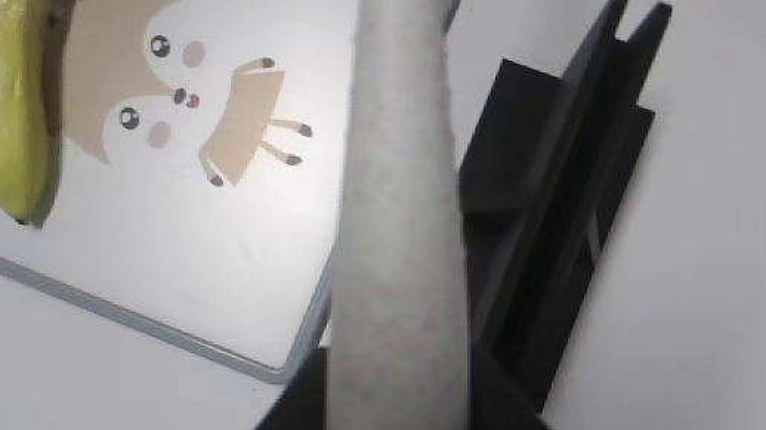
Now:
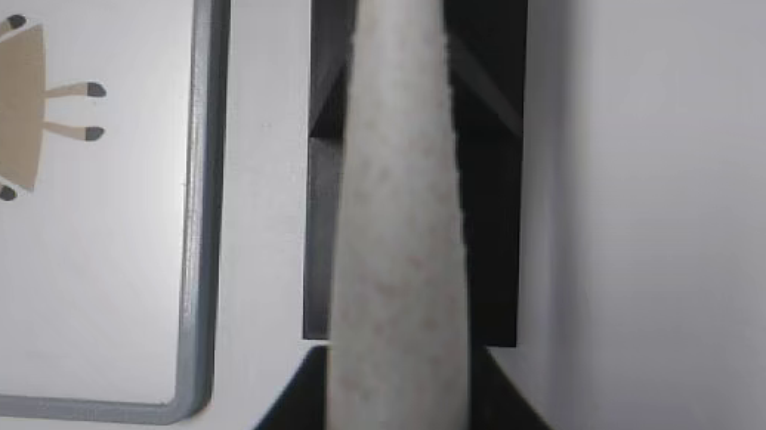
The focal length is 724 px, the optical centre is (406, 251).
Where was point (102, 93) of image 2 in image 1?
[309, 134]
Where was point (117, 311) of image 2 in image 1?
[264, 290]
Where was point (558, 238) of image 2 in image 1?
[598, 347]
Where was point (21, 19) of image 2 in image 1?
[271, 63]
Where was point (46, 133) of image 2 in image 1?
[260, 149]
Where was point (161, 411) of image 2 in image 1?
[271, 373]
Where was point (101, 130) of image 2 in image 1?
[299, 160]
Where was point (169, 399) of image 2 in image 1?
[279, 366]
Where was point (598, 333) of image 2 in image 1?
[604, 426]
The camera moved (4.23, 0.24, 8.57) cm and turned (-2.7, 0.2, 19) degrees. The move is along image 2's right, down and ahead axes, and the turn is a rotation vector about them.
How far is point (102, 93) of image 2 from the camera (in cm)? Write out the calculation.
Match in image 1: (309, 134)
Lens distortion: small
Without the rotation = (309, 134) rotated by (2.7, -0.2, -19) degrees = (267, 138)
Parallax in x = 267 - 102 = 165 px
Pixels from centre = 267 - 406 = -139 px
Depth = (focal length × move right - pixels from centre × move ahead) / parallax = (724 × 4.23 - (-139) × 8.57) / 165 = (3062.52 - (-1191.23)) / 165 = 4253.75 / 165 = 25.8 cm
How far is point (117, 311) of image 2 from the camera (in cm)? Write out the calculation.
Match in image 1: (264, 290)
Lens distortion: small
Without the rotation = (264, 290) rotated by (2.7, -0.2, -19) degrees = (277, 301)
Parallax in x = 277 - 117 = 160 px
Pixels from centre = 277 - 406 = -129 px
Depth = (focal length × move right - pixels from centre × move ahead) / parallax = (724 × 4.23 - (-129) × 8.57) / 160 = (3062.52 - (-1105.53)) / 160 = 4168.05 / 160 = 26.1 cm
